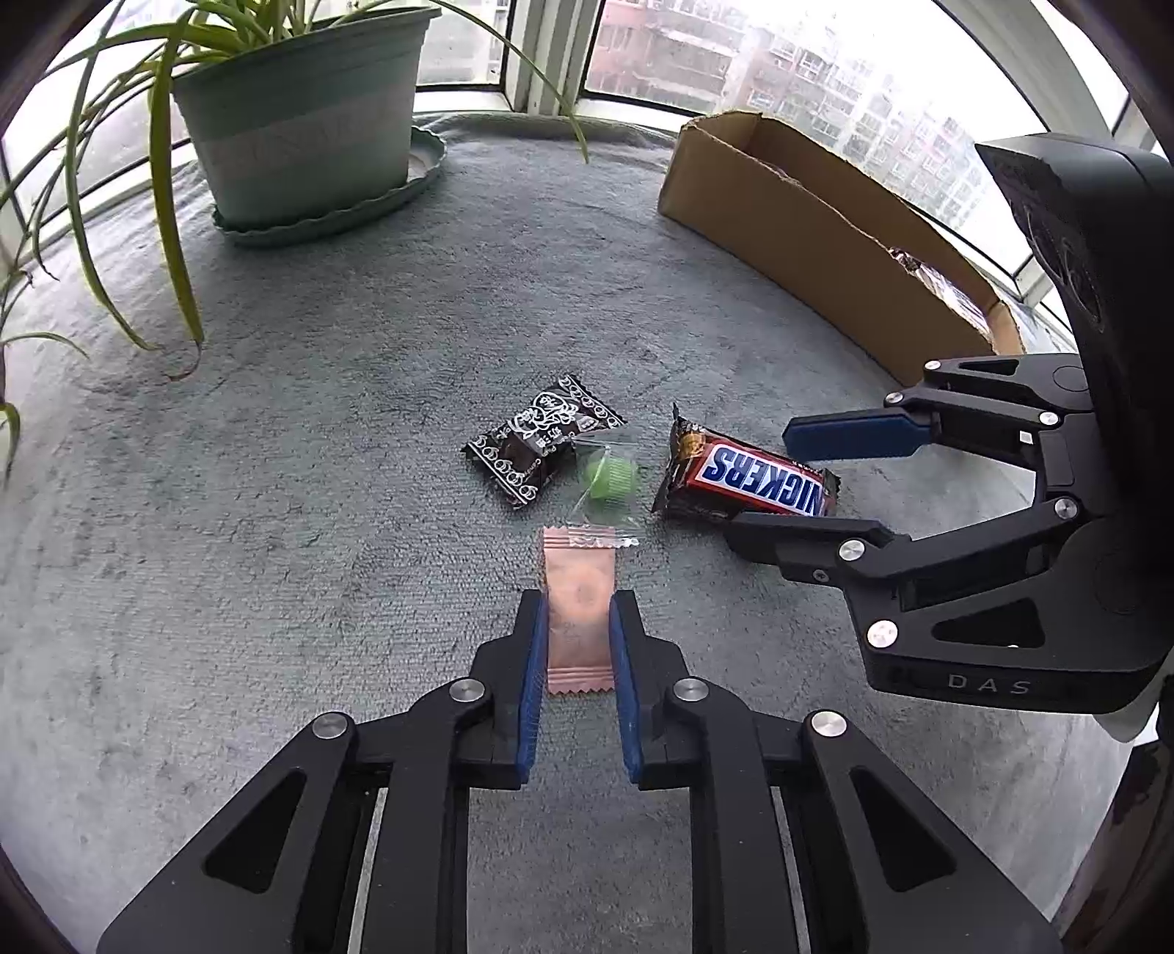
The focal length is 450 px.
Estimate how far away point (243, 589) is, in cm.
10.9
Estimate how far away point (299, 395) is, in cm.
14.1
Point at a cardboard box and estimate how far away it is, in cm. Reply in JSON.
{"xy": [748, 180], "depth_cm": 18.3}
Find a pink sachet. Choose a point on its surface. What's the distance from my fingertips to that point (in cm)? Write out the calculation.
Where the fingertips would meet: pixel (577, 606), depth ≈ 13.1 cm
Pink sachet: pixel (580, 571), depth ≈ 13.0 cm
Forward = object depth − fingertip depth = 13.0 − 13.1 = -0.1 cm
Right of the fingertips ≈ 0.1 cm
Down from the fingertips ≈ -1.1 cm
Distance = √(forward² + right² + down²) = √((-0.1)² + 0.1² + (-1.1)²) = 1.1 cm
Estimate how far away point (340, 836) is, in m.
0.045
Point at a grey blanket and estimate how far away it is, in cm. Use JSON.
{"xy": [254, 544], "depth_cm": 11.6}
